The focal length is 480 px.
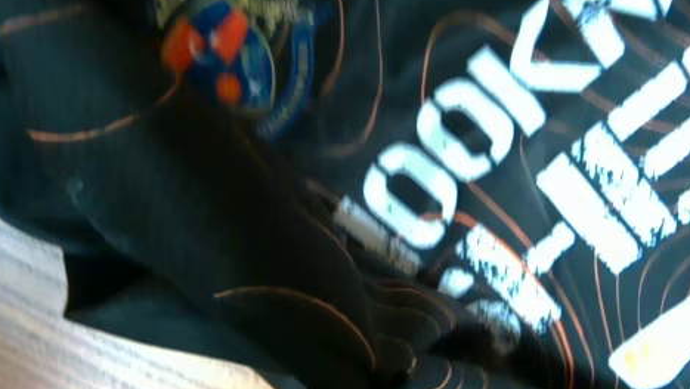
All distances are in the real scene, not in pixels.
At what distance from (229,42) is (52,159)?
0.178 ft

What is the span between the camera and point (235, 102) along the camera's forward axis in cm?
13.3

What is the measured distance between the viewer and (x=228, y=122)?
0.135 m

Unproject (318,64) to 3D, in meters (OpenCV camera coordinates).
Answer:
(-0.007, -0.035, 0.131)

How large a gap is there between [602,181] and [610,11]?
5.2 centimetres

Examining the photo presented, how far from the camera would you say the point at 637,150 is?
0.481 feet

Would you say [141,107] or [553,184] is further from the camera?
[553,184]

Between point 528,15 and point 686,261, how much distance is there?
0.109m

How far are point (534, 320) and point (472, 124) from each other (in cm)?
7.9

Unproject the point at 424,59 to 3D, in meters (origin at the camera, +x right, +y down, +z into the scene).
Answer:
(0.022, -0.037, 0.133)

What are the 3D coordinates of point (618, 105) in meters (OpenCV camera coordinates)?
(0.083, -0.027, 0.141)

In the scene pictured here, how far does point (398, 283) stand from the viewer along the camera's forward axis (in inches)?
6.20

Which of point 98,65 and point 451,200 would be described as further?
point 451,200

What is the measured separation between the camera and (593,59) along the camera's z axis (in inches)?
5.28

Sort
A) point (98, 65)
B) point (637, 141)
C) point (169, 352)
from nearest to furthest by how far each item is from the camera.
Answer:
point (98, 65), point (637, 141), point (169, 352)

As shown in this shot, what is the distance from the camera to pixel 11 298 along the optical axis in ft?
0.528

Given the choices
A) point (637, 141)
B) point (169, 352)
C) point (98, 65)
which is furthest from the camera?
point (169, 352)

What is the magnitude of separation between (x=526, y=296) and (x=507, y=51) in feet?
0.282

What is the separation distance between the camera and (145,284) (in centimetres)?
15.1

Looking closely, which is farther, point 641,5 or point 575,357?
point 575,357

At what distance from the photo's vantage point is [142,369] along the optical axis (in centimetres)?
17.5

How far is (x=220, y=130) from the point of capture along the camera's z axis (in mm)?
133
